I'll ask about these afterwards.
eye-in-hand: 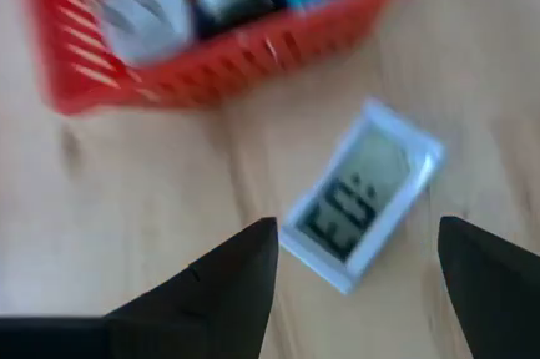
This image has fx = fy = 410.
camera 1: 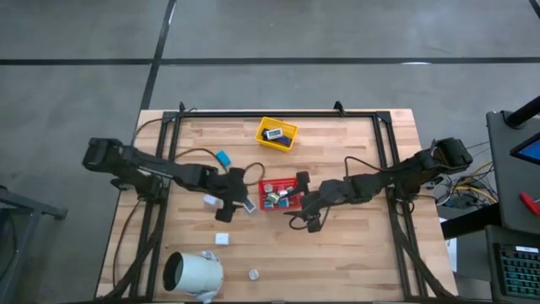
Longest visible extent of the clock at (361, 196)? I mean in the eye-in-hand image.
2 in.
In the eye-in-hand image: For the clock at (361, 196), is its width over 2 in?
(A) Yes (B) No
(B) No
